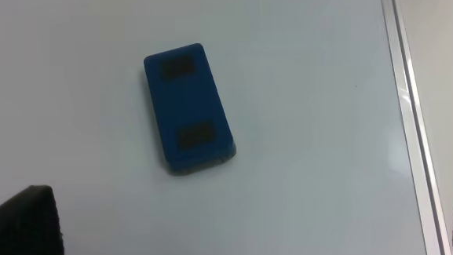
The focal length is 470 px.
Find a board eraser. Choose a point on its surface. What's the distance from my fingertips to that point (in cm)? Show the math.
Where the fingertips would meet: pixel (267, 227), depth ≈ 12.0 cm
Board eraser: pixel (195, 134), depth ≈ 37.9 cm
Forward = object depth - fingertip depth = 37.9 - 12.0 = 25.9 cm
Right of the fingertips ≈ -4.7 cm
Down from the fingertips ≈ -0.8 cm
Straight-line distance = √(forward² + right² + down²) = √(25.9² + (-4.7)² + (-0.8)²) = 26.3 cm
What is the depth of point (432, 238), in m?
0.35
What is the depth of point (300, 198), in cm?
37.0
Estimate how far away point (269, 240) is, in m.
0.35
